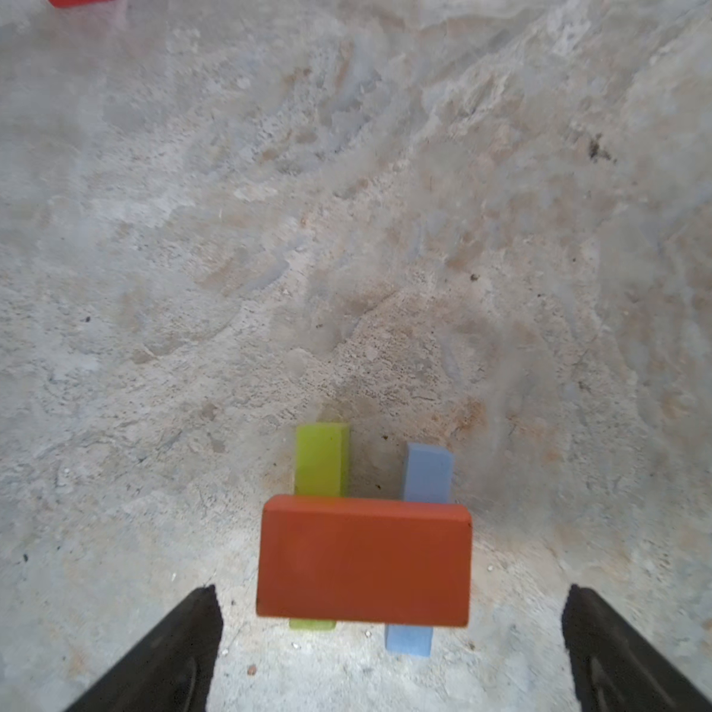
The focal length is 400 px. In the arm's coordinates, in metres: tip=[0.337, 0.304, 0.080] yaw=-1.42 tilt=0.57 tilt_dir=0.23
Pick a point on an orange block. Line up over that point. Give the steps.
Orange block: at (365, 558)
Spot straight below the gripper: (387, 586)
Gap right in the picture ≈ -0.006 m
Gap up in the picture ≈ 0.007 m
Picture right, in the arm's axes = (cos(yaw), sin(yaw)) = (cos(-1.42), sin(-1.42)) = (0.150, -0.989)
Picture up, in the arm's axes = (-sin(yaw), cos(yaw)) = (0.989, 0.150)
Move = gap right · picture right + gap up · picture up = -0.006 · (0.150, -0.989) + 0.007 · (0.989, 0.150) = (0.006, 0.007) m
Target = tip + move = (0.337, 0.304) + (0.006, 0.007) = (0.343, 0.311) m
Length of the move = √(0.006² + 0.007²) = 0.009 m
Already lined up (within 0.02 m)? 0.009 < 0.02, so yes
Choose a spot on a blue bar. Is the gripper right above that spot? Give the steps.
Blue bar: at (429, 472)
Spot straight below the gripper: (387, 586)
Gap right in the picture ≈ 0.013 m
Gap up in the picture ≈ 0.027 m
Picture right, in the arm's axes = (cos(yaw), sin(yaw)) = (cos(-1.42), sin(-1.42)) = (0.150, -0.989)
Picture up, in the arm's axes = (-sin(yaw), cos(yaw)) = (0.989, 0.150)
Move = gap right · picture right + gap up · picture up = 0.013 · (0.150, -0.989) + 0.027 · (0.989, 0.150) = (0.029, -0.009) m
Target = tip + move = (0.337, 0.304) + (0.029, -0.009) = (0.366, 0.295) m
Length of the move = √(0.029² + (-0.009)²) = 0.030 m
Lined up (within 0.02 m)? 0.030 ≥ 0.02, so no
